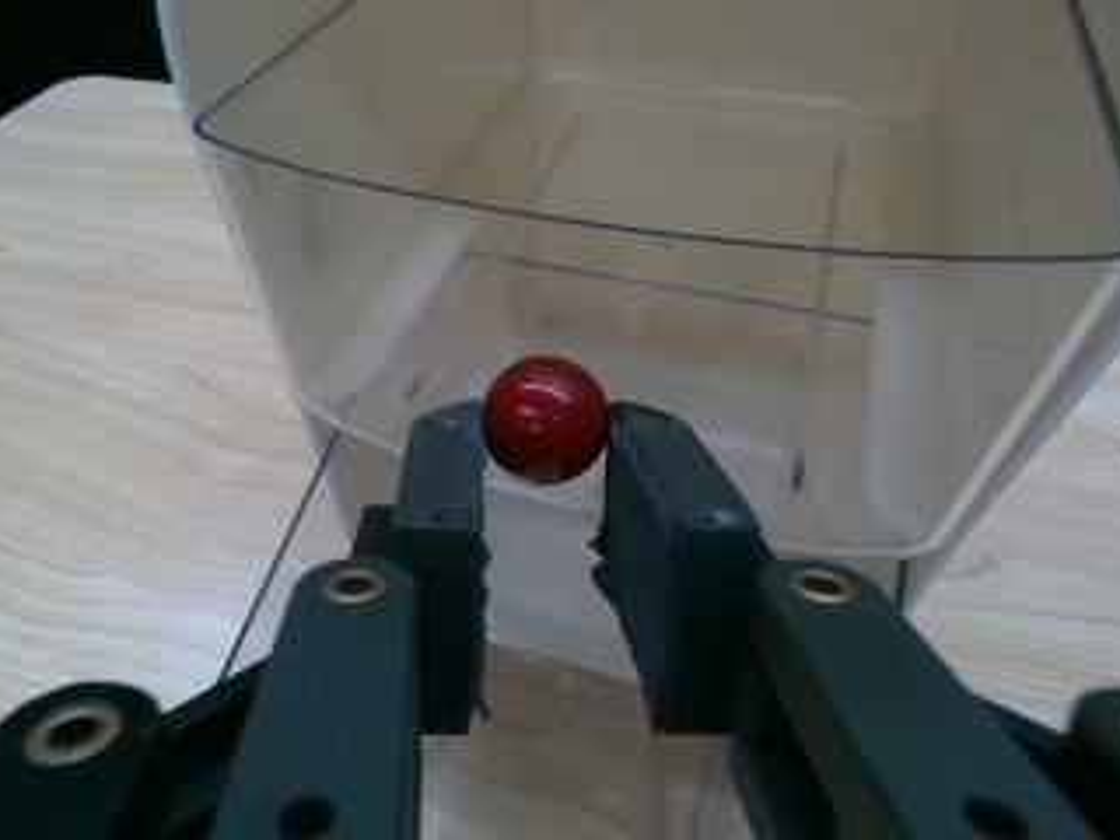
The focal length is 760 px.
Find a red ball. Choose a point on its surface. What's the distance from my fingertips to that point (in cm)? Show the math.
Where the fingertips would meet: at (541, 463), depth ≈ 11.2 cm
Red ball: at (547, 397), depth ≈ 10.7 cm
Forward = object depth - fingertip depth = 10.7 - 11.2 = -0.5 cm
Right of the fingertips ≈ 0.0 cm
Down from the fingertips ≈ -1.0 cm
Distance = sqrt(forward^2 + right^2 + down^2) = sqrt((-0.5)^2 + 0.0^2 + (-1.0)^2) = 1.1 cm
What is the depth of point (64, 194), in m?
0.435
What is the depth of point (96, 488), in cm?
28.4
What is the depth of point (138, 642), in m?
0.240
